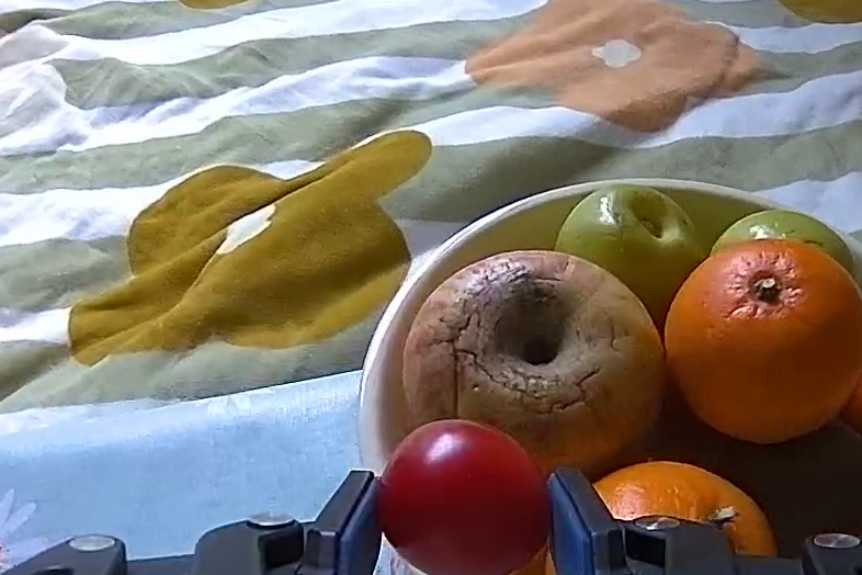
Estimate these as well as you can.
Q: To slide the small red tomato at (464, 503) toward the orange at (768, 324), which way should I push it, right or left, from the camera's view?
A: Right
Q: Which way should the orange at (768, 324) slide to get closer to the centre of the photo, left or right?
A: Left
